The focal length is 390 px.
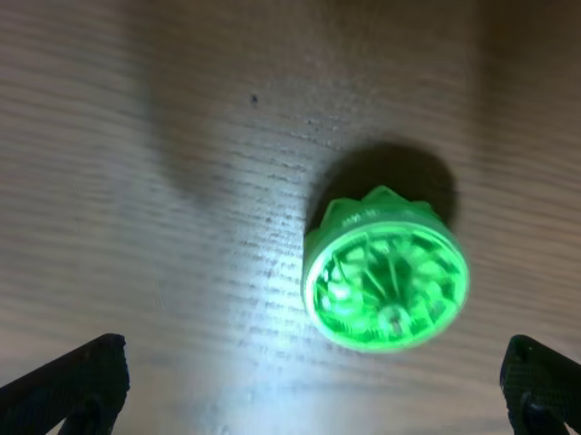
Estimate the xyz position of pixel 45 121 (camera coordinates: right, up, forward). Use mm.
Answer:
(-72, 28, 118)

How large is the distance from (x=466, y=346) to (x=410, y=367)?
0.083 feet

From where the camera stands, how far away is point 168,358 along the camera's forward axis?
0.542 feet

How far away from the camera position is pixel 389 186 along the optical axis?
0.416ft

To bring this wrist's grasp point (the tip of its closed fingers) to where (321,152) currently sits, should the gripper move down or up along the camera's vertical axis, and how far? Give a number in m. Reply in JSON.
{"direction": "up", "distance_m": 0.054}

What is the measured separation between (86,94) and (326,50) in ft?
0.23

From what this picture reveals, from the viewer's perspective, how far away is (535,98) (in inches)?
4.43

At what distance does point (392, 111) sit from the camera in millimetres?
115

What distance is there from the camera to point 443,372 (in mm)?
169

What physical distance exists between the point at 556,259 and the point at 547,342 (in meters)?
0.04

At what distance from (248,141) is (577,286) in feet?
0.45

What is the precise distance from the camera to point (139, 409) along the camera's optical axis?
0.595 ft

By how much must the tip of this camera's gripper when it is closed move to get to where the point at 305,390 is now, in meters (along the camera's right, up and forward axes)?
(0.003, -0.044, 0.080)

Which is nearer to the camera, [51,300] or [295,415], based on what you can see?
[51,300]

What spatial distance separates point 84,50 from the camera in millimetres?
109

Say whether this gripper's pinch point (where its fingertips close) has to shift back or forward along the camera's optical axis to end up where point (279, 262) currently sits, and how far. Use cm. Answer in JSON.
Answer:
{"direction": "forward", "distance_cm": 4.6}

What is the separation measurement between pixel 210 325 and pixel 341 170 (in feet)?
0.27

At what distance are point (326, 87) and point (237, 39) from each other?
2.7cm

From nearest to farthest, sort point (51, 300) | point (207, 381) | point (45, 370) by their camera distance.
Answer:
point (45, 370)
point (51, 300)
point (207, 381)

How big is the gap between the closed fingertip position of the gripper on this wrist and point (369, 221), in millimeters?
41

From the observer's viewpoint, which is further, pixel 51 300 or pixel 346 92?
pixel 51 300

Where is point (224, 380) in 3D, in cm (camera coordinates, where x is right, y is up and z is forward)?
(-2.8, -7.1, 17.1)

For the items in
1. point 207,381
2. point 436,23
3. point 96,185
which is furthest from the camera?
point 207,381

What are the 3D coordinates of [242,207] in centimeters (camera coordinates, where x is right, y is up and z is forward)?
(-1.6, 0.3, 13.1)

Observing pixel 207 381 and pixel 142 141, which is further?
pixel 207 381

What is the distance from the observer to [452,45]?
4.18 inches

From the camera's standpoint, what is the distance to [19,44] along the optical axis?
108 millimetres
